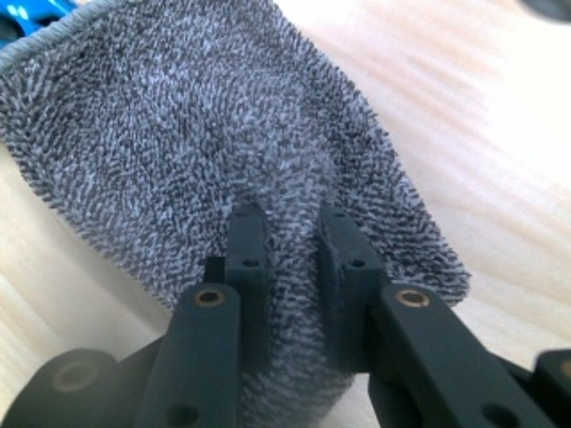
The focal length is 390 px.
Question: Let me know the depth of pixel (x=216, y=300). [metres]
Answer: 0.067 m

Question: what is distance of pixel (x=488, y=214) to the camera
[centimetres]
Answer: 16.9 cm

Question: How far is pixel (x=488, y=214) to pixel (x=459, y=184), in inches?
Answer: 0.7 in

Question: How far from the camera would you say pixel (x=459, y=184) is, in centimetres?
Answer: 17.3 cm

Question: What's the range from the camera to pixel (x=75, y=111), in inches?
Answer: 4.3 in

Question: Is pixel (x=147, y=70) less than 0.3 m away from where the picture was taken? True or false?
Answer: true

